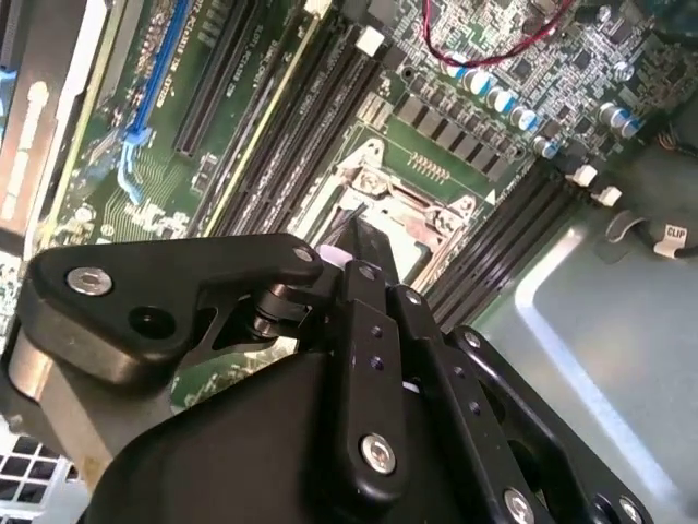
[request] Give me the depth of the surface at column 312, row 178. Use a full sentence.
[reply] The camera sees the surface at column 312, row 178 at a depth of 186 mm.
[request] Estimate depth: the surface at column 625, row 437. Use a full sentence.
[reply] Looking through the camera, the surface at column 625, row 437 is about 174 mm away.
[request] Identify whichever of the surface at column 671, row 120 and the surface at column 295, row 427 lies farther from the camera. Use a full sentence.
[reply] Of the two, the surface at column 671, row 120 and the surface at column 295, row 427, the farther is the surface at column 671, row 120.
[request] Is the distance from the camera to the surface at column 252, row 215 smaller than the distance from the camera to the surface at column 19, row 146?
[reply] nope
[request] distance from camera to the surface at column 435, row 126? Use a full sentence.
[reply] The camera is separated from the surface at column 435, row 126 by 175 mm.
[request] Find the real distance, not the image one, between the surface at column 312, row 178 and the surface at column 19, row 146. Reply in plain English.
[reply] Straight-line distance, the surface at column 312, row 178 to the surface at column 19, row 146: 107 mm.
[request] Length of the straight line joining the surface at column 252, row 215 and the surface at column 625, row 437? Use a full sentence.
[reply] A straight line from the surface at column 252, row 215 to the surface at column 625, row 437 would be 181 mm long.
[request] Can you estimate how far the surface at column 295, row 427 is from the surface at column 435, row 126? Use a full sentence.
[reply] In the real scene, the surface at column 435, row 126 and the surface at column 295, row 427 are separated by 141 mm, point to point.
